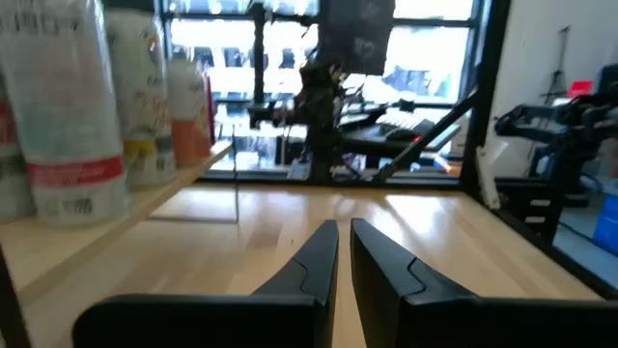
Does the spot at pixel [507, 234] sit beyond the 1300 millimetres mark from the camera? Yes or no? Answer: No.
Depth comparison between the spot at pixel [538, 93] and the spot at pixel [22, 257]: which is farther? Use a full sentence. Answer: Comparing the spot at pixel [538, 93] with the spot at pixel [22, 257], the object at greater depth is the spot at pixel [538, 93].
Quick one: depth of the spot at pixel [28, 38], in mm? Use a full sentence. Answer: From where the picture was taken, the spot at pixel [28, 38] is about 182 millimetres away.
Does the spot at pixel [154, 189] appear deeper in the image than the spot at pixel [345, 215]? Yes or no? Answer: No.
